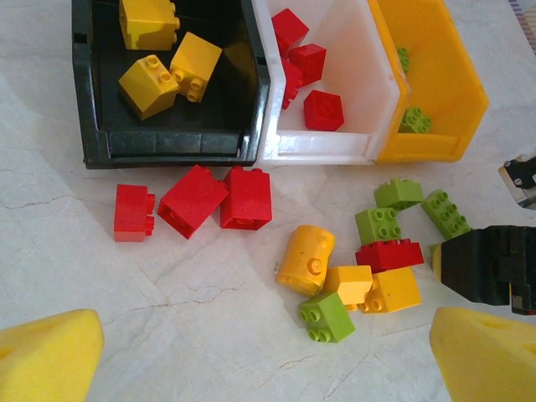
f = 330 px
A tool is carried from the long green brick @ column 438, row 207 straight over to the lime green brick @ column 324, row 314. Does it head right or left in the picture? left
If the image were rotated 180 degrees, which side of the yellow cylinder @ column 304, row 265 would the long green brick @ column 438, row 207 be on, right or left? left
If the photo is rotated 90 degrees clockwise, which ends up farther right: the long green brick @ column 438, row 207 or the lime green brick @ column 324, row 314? the long green brick
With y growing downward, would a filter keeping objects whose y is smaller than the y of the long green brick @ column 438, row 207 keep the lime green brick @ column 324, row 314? no
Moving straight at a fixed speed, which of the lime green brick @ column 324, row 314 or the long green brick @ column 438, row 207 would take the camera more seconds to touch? the long green brick
